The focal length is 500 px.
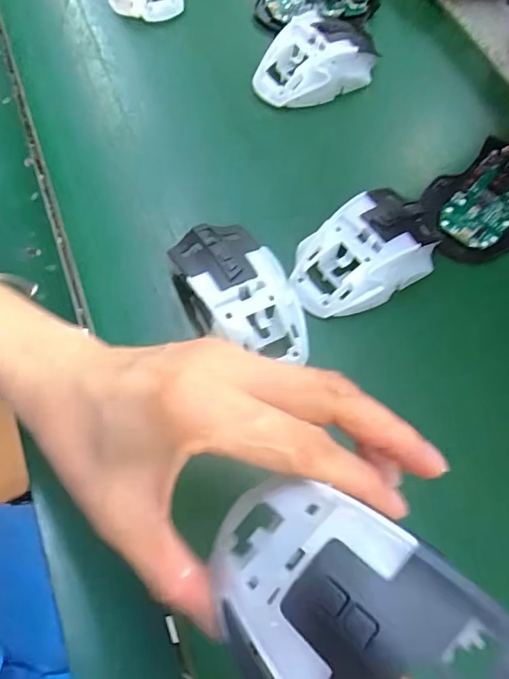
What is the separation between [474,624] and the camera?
0.417ft

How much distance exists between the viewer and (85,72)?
0.416 m

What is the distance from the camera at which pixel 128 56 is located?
42.4 centimetres

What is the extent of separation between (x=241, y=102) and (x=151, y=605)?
0.366m

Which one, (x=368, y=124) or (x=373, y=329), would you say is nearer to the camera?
(x=373, y=329)

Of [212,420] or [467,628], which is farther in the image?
[212,420]

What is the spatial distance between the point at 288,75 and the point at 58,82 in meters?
0.192

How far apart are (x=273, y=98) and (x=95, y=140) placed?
150 mm

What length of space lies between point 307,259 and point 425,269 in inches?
3.21

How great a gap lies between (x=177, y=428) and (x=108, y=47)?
0.395 m

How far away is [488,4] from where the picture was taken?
49.3 cm

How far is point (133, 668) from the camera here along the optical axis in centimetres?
24.9

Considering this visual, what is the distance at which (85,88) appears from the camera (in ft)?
1.352

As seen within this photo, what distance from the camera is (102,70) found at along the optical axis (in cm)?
41.6

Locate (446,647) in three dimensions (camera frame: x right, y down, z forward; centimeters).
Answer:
(4.8, 7.6, 12.4)

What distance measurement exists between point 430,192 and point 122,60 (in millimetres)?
275

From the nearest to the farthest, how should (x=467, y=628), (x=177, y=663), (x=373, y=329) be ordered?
1. (x=467, y=628)
2. (x=177, y=663)
3. (x=373, y=329)

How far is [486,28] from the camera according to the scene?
479 millimetres

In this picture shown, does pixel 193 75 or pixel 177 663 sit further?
pixel 193 75

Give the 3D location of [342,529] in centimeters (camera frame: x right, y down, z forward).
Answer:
(2.6, 5.5, 14.7)

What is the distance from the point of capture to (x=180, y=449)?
160 mm

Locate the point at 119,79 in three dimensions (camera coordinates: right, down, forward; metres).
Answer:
(-0.111, -0.214, 0.414)

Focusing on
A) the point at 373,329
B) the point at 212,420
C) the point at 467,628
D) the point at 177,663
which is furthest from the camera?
the point at 373,329
